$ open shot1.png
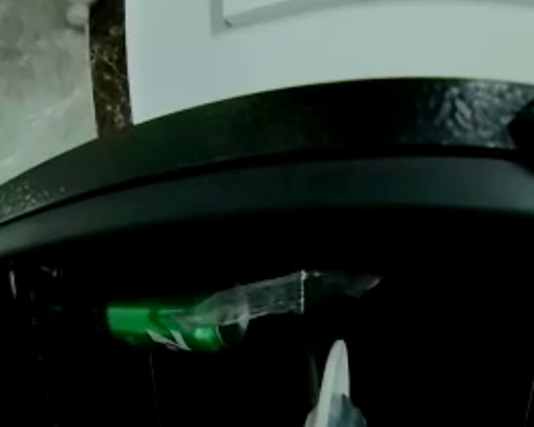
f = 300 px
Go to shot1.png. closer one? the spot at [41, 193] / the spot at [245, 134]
the spot at [245, 134]
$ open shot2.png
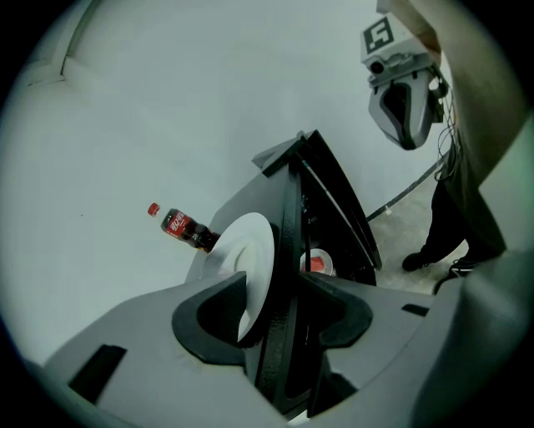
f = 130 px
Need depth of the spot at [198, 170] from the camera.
around 559 mm
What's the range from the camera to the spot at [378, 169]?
around 622 mm
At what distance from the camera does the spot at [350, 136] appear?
around 507 mm
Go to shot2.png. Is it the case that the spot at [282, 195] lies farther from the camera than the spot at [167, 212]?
no
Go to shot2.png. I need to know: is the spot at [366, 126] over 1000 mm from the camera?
no
